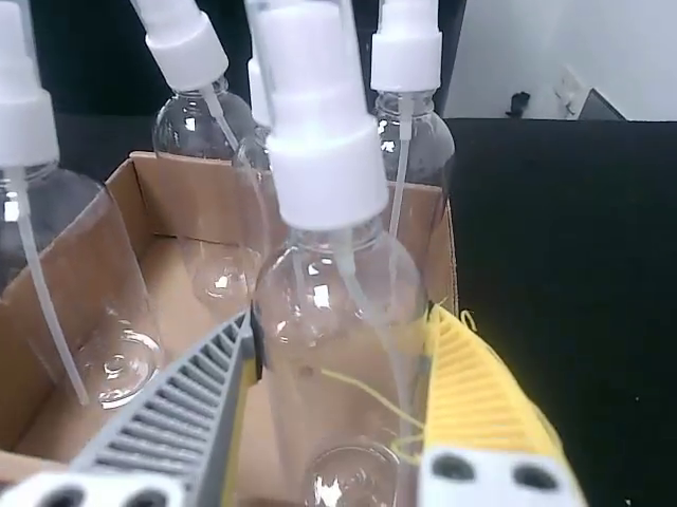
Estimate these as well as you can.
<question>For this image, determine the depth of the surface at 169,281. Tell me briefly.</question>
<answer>The surface at 169,281 sits 24.7 centimeters from the camera.</answer>
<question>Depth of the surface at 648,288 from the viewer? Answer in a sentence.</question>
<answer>In camera coordinates, the surface at 648,288 has a depth of 27.4 centimeters.</answer>
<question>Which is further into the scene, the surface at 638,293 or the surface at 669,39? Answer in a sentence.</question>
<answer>Of the surface at 638,293 and the surface at 669,39, the one sitting further away is the surface at 669,39.</answer>
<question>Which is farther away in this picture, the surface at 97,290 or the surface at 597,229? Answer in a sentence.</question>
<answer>Of the surface at 97,290 and the surface at 597,229, the one farther from the camera is the surface at 597,229.</answer>
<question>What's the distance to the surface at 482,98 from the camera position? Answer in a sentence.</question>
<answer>The z-distance from the camera to the surface at 482,98 is 159.3 centimeters.</answer>
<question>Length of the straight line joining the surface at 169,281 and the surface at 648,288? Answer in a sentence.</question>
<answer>The distance separating the surface at 169,281 and the surface at 648,288 is roughly 26.5 centimeters.</answer>
